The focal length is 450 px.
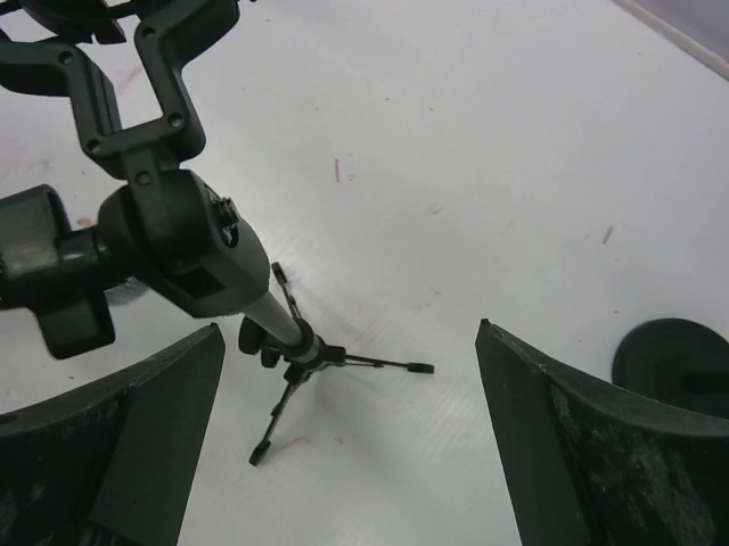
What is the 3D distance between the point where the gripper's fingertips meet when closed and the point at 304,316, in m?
0.239

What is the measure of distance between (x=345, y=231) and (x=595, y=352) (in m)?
0.240

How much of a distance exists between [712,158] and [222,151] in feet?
1.552

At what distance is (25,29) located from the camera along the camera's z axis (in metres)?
0.451

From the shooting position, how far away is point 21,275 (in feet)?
0.228

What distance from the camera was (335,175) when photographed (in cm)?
41.7

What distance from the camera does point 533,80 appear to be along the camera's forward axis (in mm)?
449

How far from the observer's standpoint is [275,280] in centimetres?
39.0

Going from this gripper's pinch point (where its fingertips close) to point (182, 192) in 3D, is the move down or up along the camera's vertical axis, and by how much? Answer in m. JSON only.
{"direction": "up", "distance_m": 0.033}

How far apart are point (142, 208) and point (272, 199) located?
0.349m

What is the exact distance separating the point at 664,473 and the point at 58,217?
0.320 ft

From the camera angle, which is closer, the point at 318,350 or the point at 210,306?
the point at 210,306

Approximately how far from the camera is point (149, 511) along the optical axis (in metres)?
0.098

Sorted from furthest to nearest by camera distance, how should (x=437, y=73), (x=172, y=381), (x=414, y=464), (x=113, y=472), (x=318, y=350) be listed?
(x=437, y=73), (x=414, y=464), (x=318, y=350), (x=172, y=381), (x=113, y=472)

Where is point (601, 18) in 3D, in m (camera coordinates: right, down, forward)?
(0.250, -0.274, 0.470)

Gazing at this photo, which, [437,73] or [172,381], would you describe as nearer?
[172,381]

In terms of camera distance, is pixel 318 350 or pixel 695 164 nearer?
pixel 318 350

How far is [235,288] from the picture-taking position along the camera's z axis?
0.288 feet

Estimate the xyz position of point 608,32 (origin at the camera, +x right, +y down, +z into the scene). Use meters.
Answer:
(0.255, -0.257, 0.466)

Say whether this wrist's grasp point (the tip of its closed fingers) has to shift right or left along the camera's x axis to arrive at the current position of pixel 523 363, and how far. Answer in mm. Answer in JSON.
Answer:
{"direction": "right", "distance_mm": 43}

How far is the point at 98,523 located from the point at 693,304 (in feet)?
1.509

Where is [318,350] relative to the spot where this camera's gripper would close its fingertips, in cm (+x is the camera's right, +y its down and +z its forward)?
(-2.2, 2.3, 10.3)

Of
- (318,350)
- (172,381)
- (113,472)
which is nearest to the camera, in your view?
(113,472)

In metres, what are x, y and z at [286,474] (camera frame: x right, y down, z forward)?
(-0.064, 0.157, 0.350)

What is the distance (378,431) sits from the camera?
14.18 inches

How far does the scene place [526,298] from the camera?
0.390 m
